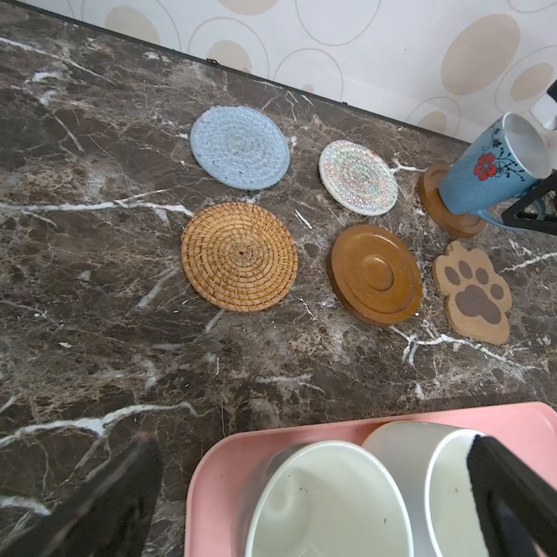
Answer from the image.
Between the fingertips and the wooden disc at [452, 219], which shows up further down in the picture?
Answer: The fingertips.
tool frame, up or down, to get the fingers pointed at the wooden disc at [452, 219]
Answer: Down.
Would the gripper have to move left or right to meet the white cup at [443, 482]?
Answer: Right.
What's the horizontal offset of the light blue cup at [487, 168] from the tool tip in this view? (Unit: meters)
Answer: 0.20 m to the right.
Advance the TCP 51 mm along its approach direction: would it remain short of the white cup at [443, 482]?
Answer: Yes.
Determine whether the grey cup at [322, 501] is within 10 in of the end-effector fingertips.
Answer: Yes.
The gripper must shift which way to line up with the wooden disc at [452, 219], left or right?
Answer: Right.
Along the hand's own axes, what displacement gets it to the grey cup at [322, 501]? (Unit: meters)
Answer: 0.01 m to the right; 0.14 m down; 0.07 m forward.
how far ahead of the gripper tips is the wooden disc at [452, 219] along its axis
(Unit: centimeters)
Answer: About 34 cm.
